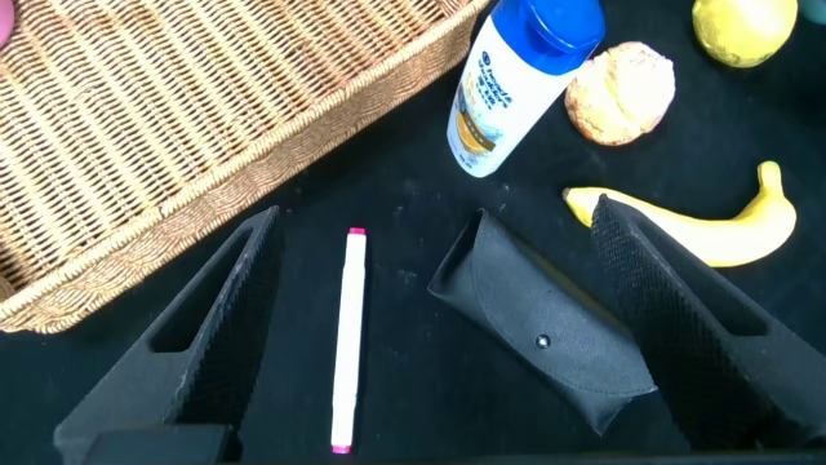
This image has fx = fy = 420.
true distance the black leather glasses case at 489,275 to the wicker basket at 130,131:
28.3 centimeters
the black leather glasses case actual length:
15.5 centimeters
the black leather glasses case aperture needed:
6.0 centimeters
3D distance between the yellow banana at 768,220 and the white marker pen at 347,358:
33.0 centimeters
